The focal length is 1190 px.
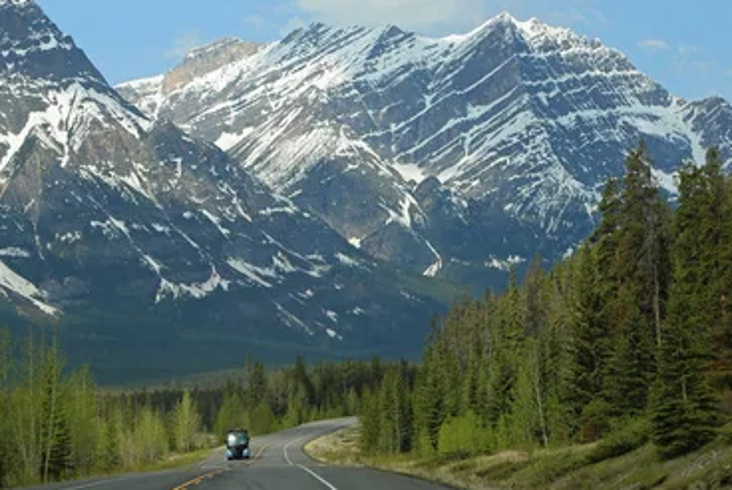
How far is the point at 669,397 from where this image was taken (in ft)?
149

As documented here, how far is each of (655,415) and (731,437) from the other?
10.4 ft

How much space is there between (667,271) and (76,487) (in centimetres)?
4516

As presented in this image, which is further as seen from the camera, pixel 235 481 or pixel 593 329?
pixel 593 329

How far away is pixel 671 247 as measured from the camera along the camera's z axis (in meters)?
81.3

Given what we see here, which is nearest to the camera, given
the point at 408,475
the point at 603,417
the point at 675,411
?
the point at 675,411

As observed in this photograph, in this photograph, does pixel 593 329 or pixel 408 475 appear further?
pixel 593 329

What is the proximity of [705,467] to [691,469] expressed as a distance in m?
1.30

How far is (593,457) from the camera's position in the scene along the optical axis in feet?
175

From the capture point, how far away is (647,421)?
1978 inches

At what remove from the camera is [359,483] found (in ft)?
141

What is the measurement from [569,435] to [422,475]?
24.0 metres

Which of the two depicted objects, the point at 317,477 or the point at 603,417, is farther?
the point at 603,417

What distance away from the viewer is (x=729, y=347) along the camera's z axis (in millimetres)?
65658

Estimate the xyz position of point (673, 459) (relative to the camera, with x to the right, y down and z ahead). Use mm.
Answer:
(11149, 7771, 44723)

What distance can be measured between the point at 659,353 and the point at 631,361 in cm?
2119

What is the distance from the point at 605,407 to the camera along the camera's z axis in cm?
6896

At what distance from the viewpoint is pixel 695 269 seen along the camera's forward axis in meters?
76.9

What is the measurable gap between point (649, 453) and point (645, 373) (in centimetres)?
1909

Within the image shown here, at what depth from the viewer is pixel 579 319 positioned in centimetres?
7511

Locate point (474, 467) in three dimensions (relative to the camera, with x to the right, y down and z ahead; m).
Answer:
(6.08, 12.52, 68.59)

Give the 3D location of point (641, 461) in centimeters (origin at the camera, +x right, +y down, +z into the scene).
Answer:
(1057, 830, 4721)

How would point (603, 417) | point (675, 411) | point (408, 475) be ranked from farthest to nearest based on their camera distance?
point (603, 417) > point (408, 475) > point (675, 411)
